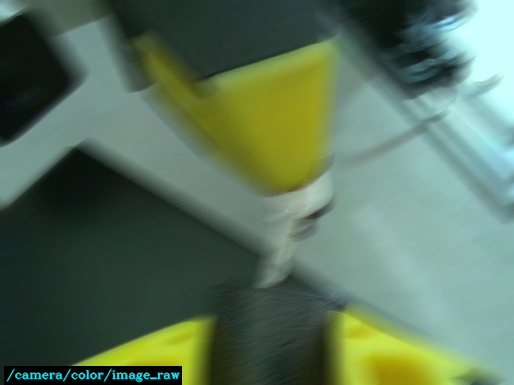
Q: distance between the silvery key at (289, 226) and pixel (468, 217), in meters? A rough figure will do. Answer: around 0.25 m
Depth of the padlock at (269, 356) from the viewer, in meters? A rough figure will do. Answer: around 0.08 m
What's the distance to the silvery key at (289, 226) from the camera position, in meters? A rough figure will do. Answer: around 0.11 m
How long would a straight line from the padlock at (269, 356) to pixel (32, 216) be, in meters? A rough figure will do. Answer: around 0.10 m
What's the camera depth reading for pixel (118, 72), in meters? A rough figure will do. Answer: around 0.42 m
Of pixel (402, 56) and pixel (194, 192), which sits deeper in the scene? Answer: pixel (402, 56)
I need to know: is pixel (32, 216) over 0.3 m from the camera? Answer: no
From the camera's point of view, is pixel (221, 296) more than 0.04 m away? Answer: yes
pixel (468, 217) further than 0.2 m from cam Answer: yes
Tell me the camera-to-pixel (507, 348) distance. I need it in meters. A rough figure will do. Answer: around 0.24 m
